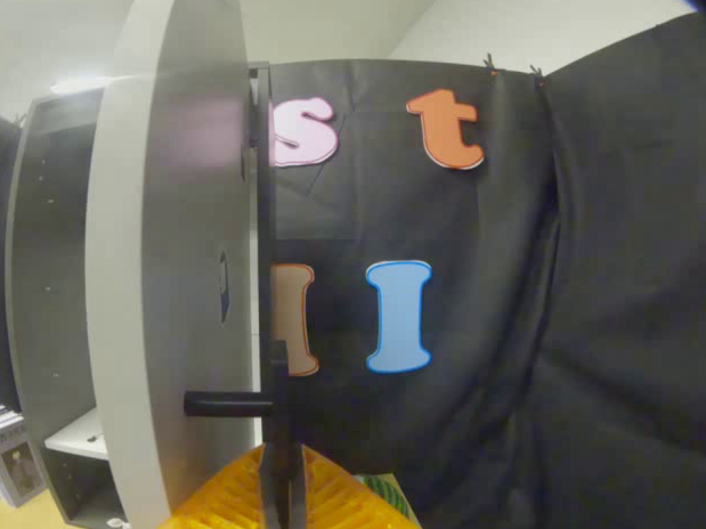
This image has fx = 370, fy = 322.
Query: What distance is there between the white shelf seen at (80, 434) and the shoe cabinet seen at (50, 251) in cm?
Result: 35.3 centimetres.
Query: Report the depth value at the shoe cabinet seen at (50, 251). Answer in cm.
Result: 45.8 centimetres.
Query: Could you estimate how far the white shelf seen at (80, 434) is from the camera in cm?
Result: 41.8 centimetres.
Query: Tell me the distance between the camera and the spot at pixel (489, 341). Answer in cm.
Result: 78.2 centimetres.
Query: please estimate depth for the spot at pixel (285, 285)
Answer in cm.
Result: 78.6 centimetres.
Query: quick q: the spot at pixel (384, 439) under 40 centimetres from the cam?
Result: No.
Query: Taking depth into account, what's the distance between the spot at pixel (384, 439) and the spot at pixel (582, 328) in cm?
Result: 53.8 centimetres.
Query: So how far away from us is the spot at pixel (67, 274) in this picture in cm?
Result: 51.2 centimetres.
